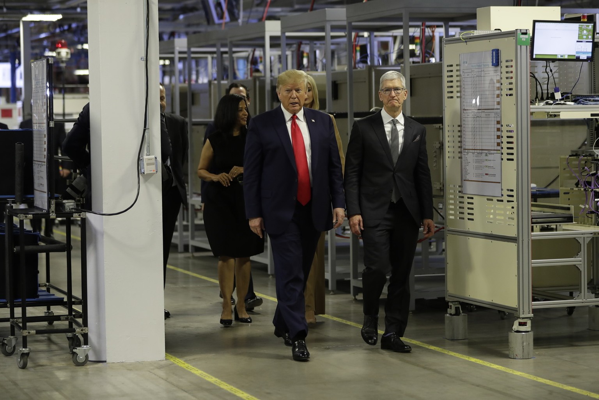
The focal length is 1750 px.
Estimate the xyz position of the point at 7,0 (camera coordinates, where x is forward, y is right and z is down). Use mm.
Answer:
(27834, -4642, -3176)

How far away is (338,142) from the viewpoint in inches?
473

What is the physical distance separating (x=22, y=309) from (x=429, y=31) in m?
11.2

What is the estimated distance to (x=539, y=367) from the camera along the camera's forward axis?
9.81m

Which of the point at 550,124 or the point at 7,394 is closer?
the point at 7,394

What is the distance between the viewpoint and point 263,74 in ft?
62.4

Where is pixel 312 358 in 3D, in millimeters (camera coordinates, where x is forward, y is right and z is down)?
(10266, 77, 931)

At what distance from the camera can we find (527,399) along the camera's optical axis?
846cm

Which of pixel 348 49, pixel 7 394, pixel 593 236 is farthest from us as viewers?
pixel 348 49

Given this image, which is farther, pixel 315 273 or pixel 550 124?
pixel 550 124

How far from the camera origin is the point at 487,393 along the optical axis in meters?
8.67

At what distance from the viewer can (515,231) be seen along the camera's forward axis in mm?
10235

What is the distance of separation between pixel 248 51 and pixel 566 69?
12.8 m

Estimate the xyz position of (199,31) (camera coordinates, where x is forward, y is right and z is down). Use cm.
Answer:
(3695, -212, -355)

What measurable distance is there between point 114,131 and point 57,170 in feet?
31.8

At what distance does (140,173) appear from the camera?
9.90 meters

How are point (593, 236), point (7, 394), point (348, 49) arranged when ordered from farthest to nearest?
point (348, 49), point (593, 236), point (7, 394)

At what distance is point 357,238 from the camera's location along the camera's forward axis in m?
14.7

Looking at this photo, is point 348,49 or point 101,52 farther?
point 348,49

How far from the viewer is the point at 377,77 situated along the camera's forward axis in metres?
15.5

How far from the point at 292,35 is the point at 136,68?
7776 mm

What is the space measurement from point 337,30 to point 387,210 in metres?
6.10

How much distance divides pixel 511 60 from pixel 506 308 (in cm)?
148
